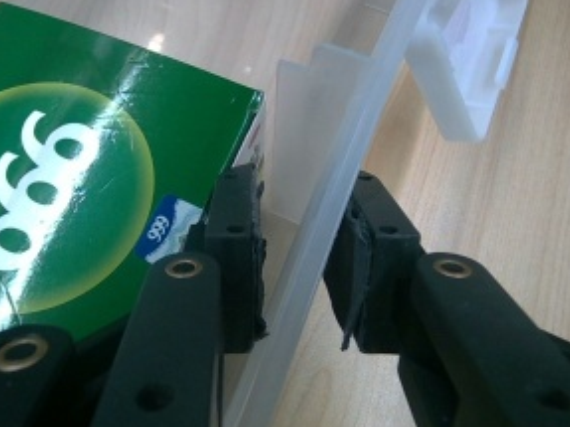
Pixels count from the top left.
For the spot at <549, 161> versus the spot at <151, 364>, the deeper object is the spot at <549, 161>.
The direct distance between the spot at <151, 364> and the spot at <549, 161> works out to 20 cm.
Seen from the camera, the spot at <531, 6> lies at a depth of 22 cm.
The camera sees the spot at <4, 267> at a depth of 9 cm.
